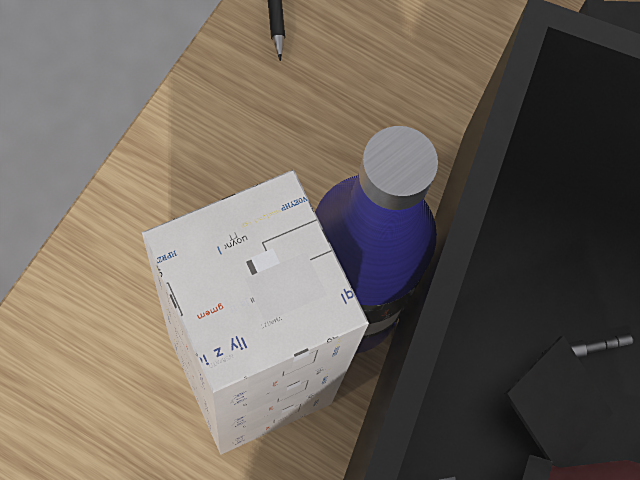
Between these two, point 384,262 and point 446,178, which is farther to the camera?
point 446,178

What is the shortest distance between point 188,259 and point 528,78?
188 millimetres

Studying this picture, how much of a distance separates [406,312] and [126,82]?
1.113 m

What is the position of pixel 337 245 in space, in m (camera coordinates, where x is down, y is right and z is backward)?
(0.003, 0.008, -0.521)

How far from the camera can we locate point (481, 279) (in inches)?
26.87

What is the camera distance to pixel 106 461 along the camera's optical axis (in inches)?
25.14

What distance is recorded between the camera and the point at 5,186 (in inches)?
62.65

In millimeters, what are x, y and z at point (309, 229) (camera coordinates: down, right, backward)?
(-4, -4, -475)

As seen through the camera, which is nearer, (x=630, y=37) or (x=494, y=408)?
(x=630, y=37)

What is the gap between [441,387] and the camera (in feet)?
2.169

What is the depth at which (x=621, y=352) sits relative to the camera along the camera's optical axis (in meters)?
0.675

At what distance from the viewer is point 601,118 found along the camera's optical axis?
611mm

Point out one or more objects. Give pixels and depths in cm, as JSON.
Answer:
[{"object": "bottle", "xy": [384, 226], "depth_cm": 48.7}]

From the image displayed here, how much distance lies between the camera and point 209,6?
169.7 cm

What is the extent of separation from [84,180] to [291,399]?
109.4 centimetres

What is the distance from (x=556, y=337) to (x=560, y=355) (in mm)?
27

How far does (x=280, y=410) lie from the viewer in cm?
58.6

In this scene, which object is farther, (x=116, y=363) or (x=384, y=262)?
(x=116, y=363)
